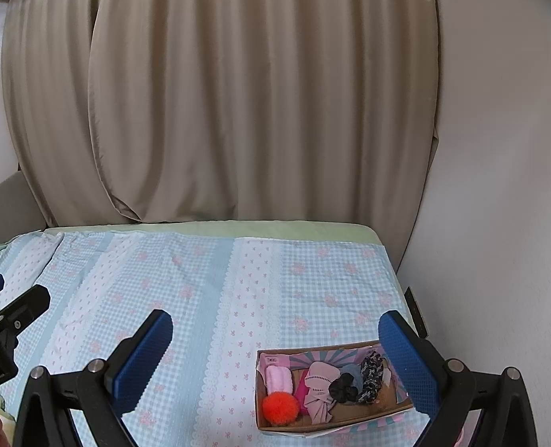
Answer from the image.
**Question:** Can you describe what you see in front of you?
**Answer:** Black and blue gripper fingers reach over a bed with a pale blue patterned cover, where an open box holds small soft items, with long beige curtains behind.

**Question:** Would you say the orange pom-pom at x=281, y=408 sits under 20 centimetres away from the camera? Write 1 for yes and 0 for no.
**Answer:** 0

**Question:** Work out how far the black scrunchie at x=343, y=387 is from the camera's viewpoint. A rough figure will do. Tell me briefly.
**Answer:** Maybe 37 centimetres.

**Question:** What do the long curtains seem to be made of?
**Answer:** Fabric

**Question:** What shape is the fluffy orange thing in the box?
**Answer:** Round, like a ball

